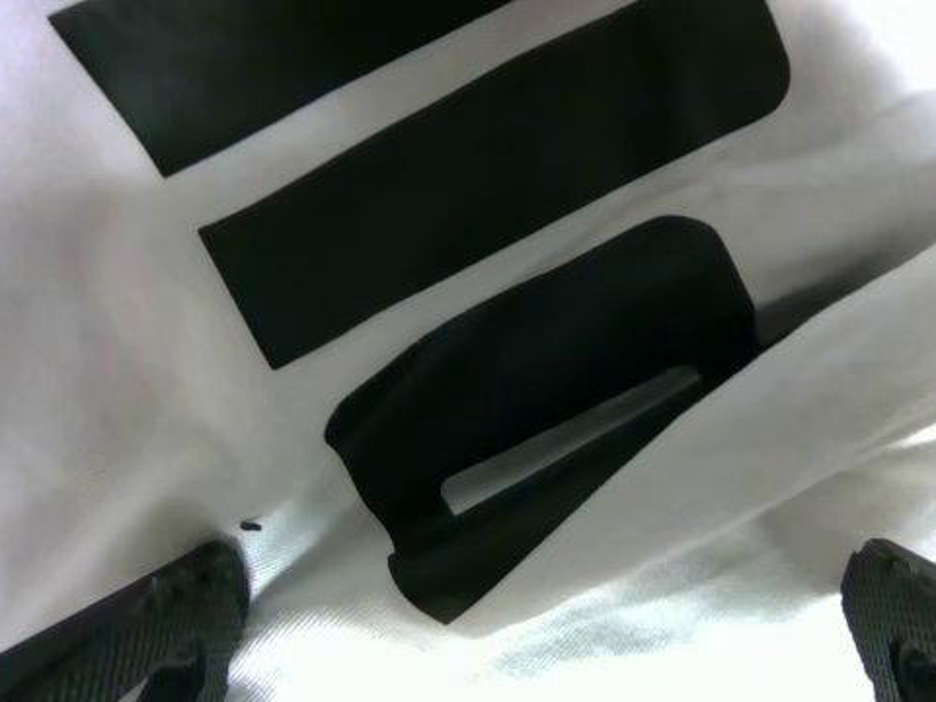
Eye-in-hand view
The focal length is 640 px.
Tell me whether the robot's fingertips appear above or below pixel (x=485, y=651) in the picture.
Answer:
Above
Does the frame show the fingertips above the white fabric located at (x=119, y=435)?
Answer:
No
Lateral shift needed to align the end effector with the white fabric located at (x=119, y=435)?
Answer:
61 millimeters to the left
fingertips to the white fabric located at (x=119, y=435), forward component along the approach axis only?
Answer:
5 millimeters
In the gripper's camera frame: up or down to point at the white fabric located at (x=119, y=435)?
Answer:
Up
